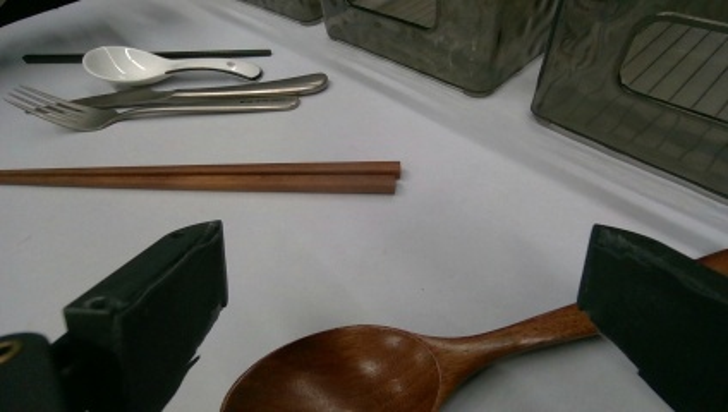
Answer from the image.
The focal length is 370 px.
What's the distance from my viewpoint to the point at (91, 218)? 193 millimetres
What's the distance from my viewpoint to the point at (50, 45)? 361 millimetres
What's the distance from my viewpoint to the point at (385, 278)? 147 millimetres
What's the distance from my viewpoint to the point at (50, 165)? 230 millimetres
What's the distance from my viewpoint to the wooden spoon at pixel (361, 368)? 116 millimetres
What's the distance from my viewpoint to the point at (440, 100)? 217 millimetres
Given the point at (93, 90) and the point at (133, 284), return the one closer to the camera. the point at (133, 284)
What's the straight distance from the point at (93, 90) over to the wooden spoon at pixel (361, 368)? 305 millimetres
